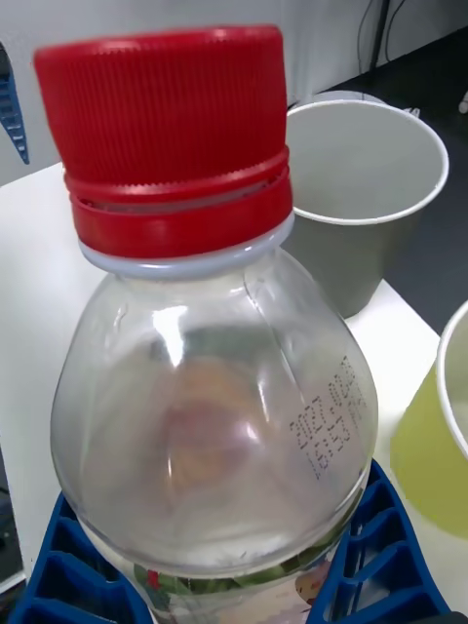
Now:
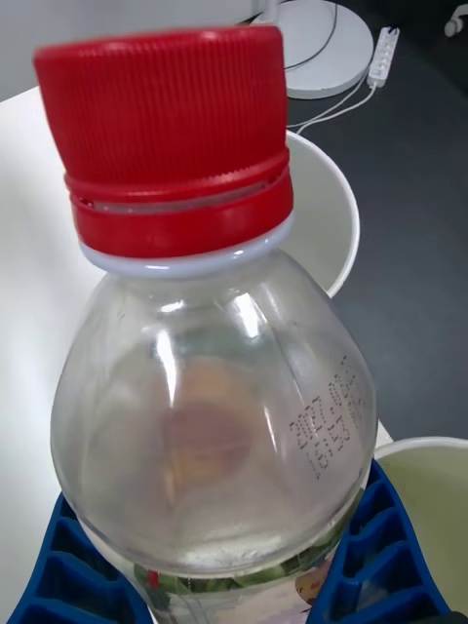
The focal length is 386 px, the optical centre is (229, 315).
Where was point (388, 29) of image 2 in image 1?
[410, 109]
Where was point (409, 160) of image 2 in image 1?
[440, 210]
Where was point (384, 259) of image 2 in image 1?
[427, 294]
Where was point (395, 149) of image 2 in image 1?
hidden
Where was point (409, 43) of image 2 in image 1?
[430, 120]
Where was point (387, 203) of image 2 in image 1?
[424, 246]
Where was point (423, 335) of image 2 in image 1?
out of view
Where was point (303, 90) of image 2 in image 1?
hidden
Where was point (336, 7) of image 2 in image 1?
[363, 94]
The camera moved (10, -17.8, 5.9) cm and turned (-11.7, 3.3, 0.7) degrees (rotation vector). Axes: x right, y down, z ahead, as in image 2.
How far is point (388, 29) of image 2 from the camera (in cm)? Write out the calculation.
Same point in image 1: (410, 109)
Lens distortion: too large to triangulate
Depth ≈ 167.7 cm
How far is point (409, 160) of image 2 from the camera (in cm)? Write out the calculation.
Same point in image 1: (440, 210)
Lens distortion: small
Without the rotation = (440, 210) rotated by (11.7, -3.3, -0.7) degrees = (426, 121)
Disparity in y = 121 - 160 = -39 px
Pixels from centre = 121 - 315 = -194 px
Depth = (focal length × move down - pixels from centre × move ahead) / disparity = (386 × (-17.8) - (-194) × 5.9) / (-39) = (-6870.8 - (-1144.6)) / (-39) = -5726.2 / (-39) = 146.8 cm
